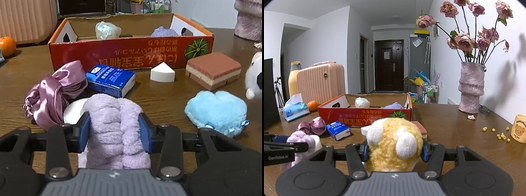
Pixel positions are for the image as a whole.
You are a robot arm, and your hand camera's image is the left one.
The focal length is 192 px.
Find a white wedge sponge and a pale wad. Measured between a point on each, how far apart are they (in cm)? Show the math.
White wedge sponge: pixel (162, 72), depth ~ 33.0 cm
Pale wad: pixel (107, 29), depth ~ 48.3 cm
Gap across the image ~ 14.9 cm
Depth gap = 48.3 - 33.0 = 15.3 cm
Straight-line distance = sqrt(gap across the image**2 + depth gap**2) = sqrt(14.9**2 + 15.3**2) = 21.4 cm
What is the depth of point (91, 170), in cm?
6.1
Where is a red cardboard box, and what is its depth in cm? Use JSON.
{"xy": [132, 53], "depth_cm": 35.1}
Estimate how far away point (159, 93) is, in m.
0.306
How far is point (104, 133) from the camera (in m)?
0.136
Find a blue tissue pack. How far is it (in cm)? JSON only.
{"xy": [110, 77], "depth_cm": 30.6}
